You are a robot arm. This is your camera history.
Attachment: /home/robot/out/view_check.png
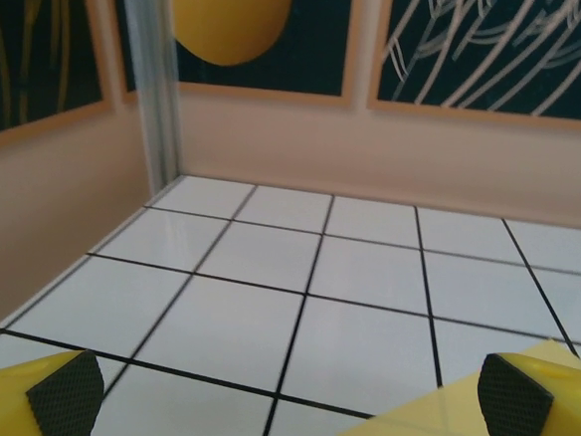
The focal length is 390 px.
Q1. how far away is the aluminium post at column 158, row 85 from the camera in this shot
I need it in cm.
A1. 49.2

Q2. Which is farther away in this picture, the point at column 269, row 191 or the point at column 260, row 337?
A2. point at column 269, row 191

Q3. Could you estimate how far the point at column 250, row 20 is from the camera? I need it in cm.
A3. 46.5

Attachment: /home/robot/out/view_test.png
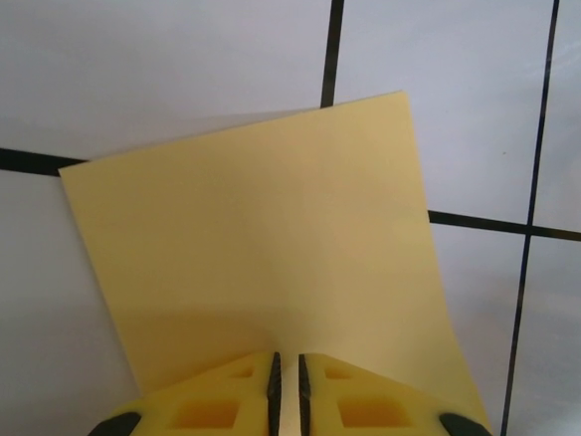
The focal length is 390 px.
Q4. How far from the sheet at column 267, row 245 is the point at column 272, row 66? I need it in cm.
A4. 4.4

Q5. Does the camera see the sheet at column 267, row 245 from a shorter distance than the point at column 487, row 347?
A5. Yep.

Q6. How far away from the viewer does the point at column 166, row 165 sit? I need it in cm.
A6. 8.6

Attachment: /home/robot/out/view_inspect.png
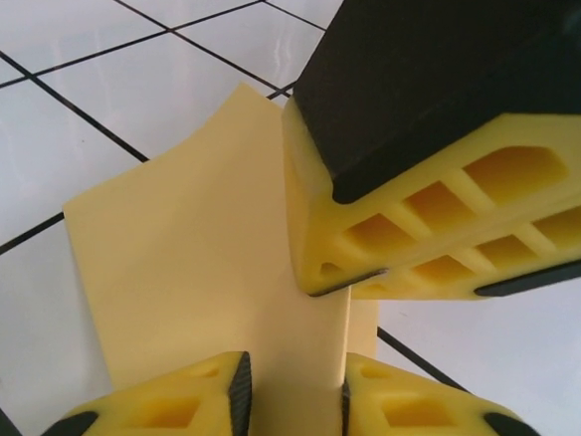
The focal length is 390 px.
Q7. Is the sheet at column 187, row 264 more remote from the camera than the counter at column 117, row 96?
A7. Nope.

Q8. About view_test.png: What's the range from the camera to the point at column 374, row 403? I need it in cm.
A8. 7.0

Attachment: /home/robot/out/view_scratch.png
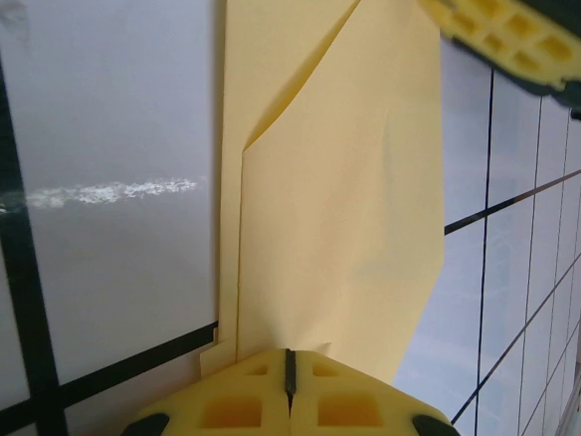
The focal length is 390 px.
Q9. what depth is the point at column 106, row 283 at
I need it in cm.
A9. 6.4

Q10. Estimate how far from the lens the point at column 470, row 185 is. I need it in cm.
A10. 18.1

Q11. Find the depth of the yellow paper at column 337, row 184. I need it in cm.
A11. 10.7

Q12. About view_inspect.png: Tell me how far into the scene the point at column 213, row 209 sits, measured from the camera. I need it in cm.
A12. 16.3

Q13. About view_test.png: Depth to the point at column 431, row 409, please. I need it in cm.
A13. 6.4

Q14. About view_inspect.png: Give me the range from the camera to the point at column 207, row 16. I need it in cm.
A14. 29.9

